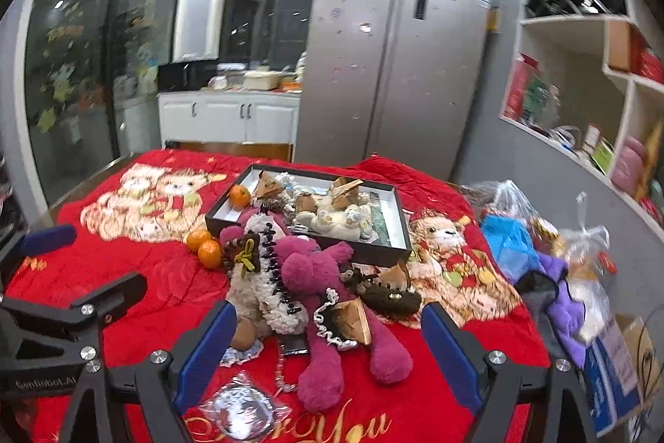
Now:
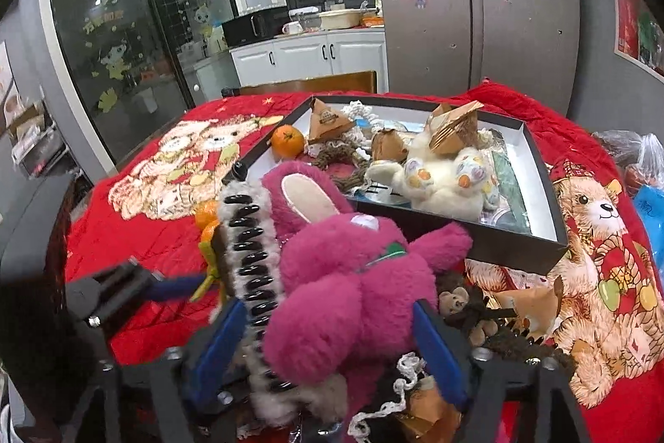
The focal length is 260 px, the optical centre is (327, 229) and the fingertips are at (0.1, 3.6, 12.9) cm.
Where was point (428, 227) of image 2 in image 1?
[331, 243]
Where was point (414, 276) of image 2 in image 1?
[328, 261]
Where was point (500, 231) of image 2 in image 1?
[368, 244]
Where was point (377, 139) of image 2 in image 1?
[299, 199]
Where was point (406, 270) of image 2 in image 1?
[323, 254]
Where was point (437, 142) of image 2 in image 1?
[336, 202]
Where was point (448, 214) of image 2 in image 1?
[341, 237]
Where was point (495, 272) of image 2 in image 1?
[369, 268]
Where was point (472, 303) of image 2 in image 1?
[355, 273]
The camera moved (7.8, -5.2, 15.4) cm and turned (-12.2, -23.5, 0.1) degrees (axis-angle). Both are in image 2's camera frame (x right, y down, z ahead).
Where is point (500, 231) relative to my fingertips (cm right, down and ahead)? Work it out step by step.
In image 1: (368, 244)
Lens distortion: noticeable, but triangulation still works here
Corrected for the turn = (368, 244) rotated by (12.2, 23.5, -0.1) degrees = (494, 185)
Shift in y = 185 - 231 = -46 px
Pixels from centre = 185 - 229 = -44 px
Depth = (focal length · move down - pixels from centre · move ahead) / shift = (260 · (-5.2) - (-44) · 15.4) / (-46) = (-1352 - (-677.6)) / (-46) = -674.4 / (-46) = 14.7 cm
Right of the camera ≈ 11.7 cm
Down from the camera ≈ 0.1 cm
Offset = (right, down, depth) - fingertips = (11.7, 0.1, 14.7) - (0.1, 3.6, 12.9) = (11.6, -3.5, 1.8) cm
Would closing now pinch that exact spot? no
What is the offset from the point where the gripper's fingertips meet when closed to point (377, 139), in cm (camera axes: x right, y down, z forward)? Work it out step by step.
In image 1: (299, 199)
Lens distortion: too large to triangulate
Depth by eye ≈ 24.7 cm
Right of the camera ≈ 5.1 cm
Down from the camera ≈ -9.1 cm
Offset = (right, down, depth) - fingertips = (5.1, -9.1, 24.7) - (0.1, 3.6, 12.9) = (5.0, -12.7, 11.8) cm
Would closing now pinch that exact spot? no
